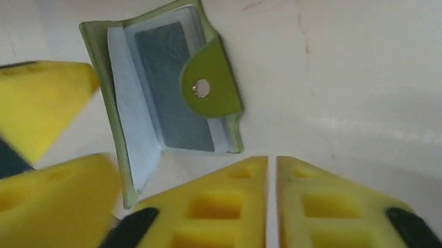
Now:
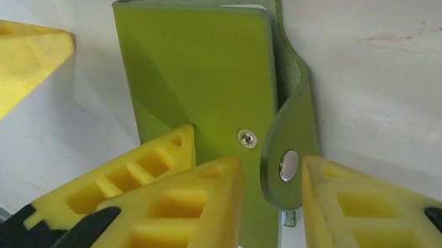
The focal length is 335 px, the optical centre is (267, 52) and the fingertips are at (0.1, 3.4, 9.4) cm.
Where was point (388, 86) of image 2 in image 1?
[259, 35]
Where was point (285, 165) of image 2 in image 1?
[198, 88]
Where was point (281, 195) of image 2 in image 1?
[200, 106]
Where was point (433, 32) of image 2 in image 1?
out of view
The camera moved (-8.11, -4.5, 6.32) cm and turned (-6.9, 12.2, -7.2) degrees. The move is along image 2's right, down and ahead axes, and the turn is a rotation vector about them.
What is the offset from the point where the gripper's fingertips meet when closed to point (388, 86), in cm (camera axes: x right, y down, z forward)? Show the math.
Same point in image 1: (259, 35)
Lens distortion: small
Without the rotation = (259, 35) rotated by (6.9, -12.2, 7.2) degrees = (191, -13)
Parallax in x = 191 - 388 = -197 px
Pixels from centre = 191 - 267 = -76 px
Depth = (focal length * move right - pixels from centre * move ahead) / parallax = (335 * (-8.11) - (-76) * 6.32) / (-197) = (-2716.85 - (-480.32)) / (-197) = -2236.53 / (-197) = 11.4 cm
Right of the camera = (x - centre x) * depth / focal length = (388 - 267) * 11.4 / 335 = 4.1 cm
Down from the camera = (y - centre y) * depth / focal length = (86 - 52) * 11.4 / 335 = 1.2 cm
Offset = (right, down, depth) - fingertips = (4.1, 1.2, 11.4) - (0.1, 3.4, 9.4) = (4.0, -2.2, 2.0) cm
Between the fingers? no
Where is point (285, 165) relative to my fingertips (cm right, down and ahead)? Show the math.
Same point in image 1: (198, 88)
Lens distortion: small
Without the rotation = (198, 88) rotated by (6.9, -12.2, 7.2) degrees = (118, 34)
Parallax in x = 118 - 285 = -167 px
Pixels from centre = 118 - 267 = -149 px
Depth = (focal length * move right - pixels from centre * move ahead) / parallax = (335 * (-8.11) - (-149) * 6.32) / (-167) = (-2716.85 - (-941.68)) / (-167) = -1775.17 / (-167) = 10.6 cm
Right of the camera = (x - centre x) * depth / focal length = (285 - 267) * 10.6 / 335 = 0.6 cm
Down from the camera = (y - centre y) * depth / focal length = (165 - 52) * 10.6 / 335 = 3.6 cm
Offset = (right, down, depth) - fingertips = (0.6, 3.6, 10.6) - (0.1, 3.4, 9.4) = (0.5, 0.2, 1.2) cm
Between the fingers? maybe
